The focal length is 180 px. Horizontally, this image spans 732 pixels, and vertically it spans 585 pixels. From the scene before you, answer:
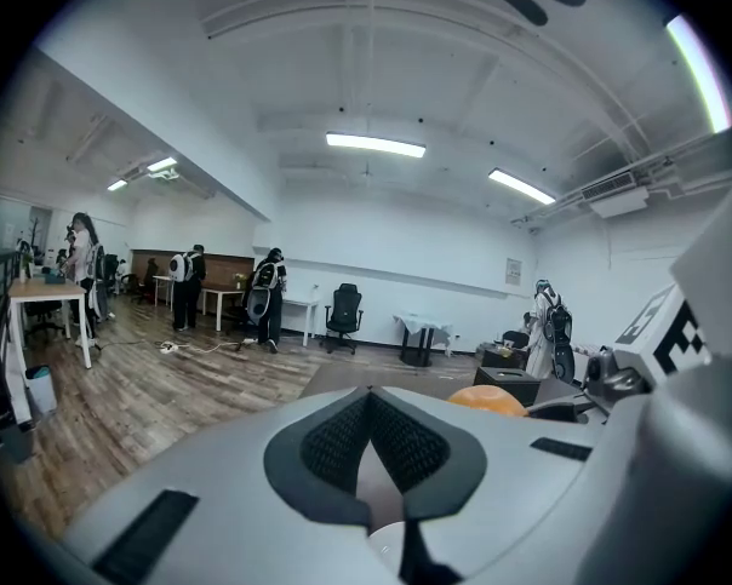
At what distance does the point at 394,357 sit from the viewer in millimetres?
3171

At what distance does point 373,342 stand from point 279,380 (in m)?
2.152

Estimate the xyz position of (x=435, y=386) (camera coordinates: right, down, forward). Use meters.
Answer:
(0.278, 0.378, 0.659)

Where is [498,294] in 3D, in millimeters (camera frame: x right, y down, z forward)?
(3000, 48, 3628)

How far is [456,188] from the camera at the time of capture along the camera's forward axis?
3.191 meters

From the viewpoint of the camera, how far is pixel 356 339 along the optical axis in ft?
12.026

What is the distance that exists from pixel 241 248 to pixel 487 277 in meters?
5.440

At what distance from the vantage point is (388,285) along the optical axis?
3624 mm

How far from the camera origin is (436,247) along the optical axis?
355.0cm

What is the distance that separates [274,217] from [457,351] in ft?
15.816

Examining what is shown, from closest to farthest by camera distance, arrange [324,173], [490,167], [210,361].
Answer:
[210,361] → [490,167] → [324,173]

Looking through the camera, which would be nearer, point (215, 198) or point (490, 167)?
point (490, 167)

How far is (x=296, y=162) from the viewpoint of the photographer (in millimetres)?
3039

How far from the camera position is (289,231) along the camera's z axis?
3.509 metres

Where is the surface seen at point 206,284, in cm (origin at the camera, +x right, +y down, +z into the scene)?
(-345.0, -19.4, 326.8)

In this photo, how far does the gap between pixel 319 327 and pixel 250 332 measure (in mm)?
1373

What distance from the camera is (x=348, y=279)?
362.1 cm

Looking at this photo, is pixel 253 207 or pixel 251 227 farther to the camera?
pixel 251 227

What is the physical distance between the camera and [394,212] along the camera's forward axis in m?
3.510

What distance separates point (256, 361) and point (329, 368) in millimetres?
2017

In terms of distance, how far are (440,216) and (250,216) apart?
4.116 m

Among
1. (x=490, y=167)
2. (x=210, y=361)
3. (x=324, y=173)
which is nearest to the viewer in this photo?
(x=210, y=361)
